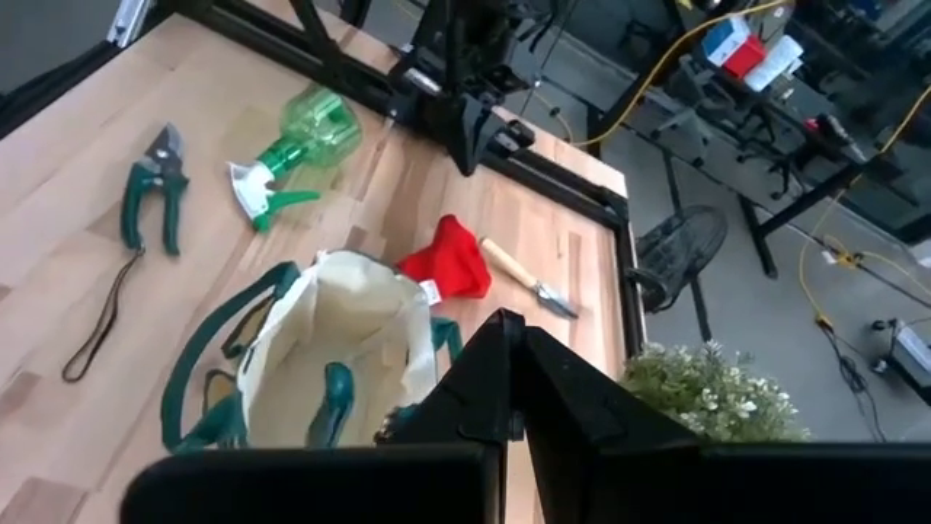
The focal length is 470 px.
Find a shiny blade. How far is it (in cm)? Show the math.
Location: (550, 299)
Opposite edges: (536, 288), (575, 318)
Apparent size = √((575 − 536)² + (318 − 288)²) = 49 px
Actual size ≈ 7.2 cm
Distance = focal length × actual size / apparent size = 470 × 7.2 / 49 = 69.1 cm
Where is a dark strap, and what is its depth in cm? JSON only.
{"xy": [76, 368], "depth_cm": 36.3}
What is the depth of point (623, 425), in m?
0.06
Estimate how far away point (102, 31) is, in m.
0.56
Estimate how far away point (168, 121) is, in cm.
52.8
